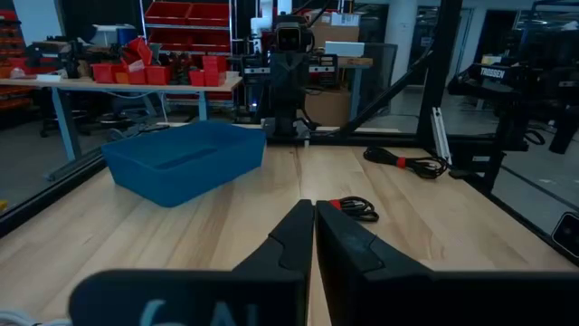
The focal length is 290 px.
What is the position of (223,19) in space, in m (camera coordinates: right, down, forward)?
(-0.916, -1.984, 3.943)

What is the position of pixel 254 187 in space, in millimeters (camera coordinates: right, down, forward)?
(-67, 39, 531)

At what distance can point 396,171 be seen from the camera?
0.621 metres

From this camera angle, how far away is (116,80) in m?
2.194

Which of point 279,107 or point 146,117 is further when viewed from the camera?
point 146,117

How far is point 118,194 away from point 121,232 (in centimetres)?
12.4

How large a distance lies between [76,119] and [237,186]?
14.039 ft

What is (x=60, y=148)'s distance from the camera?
3.287 metres

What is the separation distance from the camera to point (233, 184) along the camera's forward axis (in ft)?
1.774

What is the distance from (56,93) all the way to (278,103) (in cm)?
280.1

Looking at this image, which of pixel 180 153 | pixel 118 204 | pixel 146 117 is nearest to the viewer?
pixel 118 204

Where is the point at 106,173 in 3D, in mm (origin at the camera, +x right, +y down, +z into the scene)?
(-364, 14, 570)

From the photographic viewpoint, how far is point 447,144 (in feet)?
2.288

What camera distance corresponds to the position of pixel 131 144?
55.7cm

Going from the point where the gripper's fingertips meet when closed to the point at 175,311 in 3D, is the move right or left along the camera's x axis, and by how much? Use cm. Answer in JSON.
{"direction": "left", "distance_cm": 2.4}

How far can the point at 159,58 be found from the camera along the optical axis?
2415 millimetres

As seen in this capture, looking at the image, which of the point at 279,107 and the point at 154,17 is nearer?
the point at 279,107

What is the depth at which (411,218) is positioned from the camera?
45.0 cm

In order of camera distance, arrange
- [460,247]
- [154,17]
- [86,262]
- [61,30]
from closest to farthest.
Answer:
[86,262] → [460,247] → [154,17] → [61,30]

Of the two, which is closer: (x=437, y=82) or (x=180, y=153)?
(x=180, y=153)

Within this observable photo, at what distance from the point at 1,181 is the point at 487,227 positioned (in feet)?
11.476

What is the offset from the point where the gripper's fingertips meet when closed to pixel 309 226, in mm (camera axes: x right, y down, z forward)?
(-5, -2, -27)

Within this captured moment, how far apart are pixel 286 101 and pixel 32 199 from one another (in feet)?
1.703

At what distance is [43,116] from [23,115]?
247 mm

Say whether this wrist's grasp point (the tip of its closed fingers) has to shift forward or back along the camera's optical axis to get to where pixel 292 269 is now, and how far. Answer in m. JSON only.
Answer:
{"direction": "back", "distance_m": 0.050}

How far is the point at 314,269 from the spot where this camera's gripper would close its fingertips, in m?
0.255

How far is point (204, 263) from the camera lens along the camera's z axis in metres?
0.347
